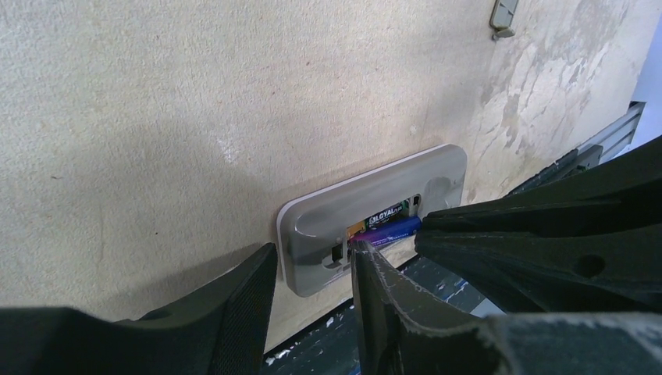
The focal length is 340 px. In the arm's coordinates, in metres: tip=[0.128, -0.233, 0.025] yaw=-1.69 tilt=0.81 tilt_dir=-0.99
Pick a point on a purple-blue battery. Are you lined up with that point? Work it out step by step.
Purple-blue battery: pixel (393, 230)
Where the gripper would land if lowered vertically: (318, 245)
Gap right in the picture ≈ 0.045 m
Gap up in the picture ≈ -0.005 m (measured parallel to the ground, though from here the point appears above the landing spot)
Picture right, in the arm's axes = (cos(yaw), sin(yaw)) = (cos(-1.69), sin(-1.69)) = (-0.119, -0.993)
Picture up, in the arm's axes = (-sin(yaw), cos(yaw)) = (0.993, -0.119)
Move = gap right · picture right + gap up · picture up = 0.045 · (-0.119, -0.993) + (-0.005) · (0.993, -0.119) = (-0.010, -0.044) m
New position = tip + move = (0.128, -0.233) + (-0.010, -0.044) = (0.118, -0.277) m
Length of the move = √((-0.010)² + (-0.044)²) = 0.045 m
Lined up (within 0.02 m)? 0.045 ≥ 0.02, so no
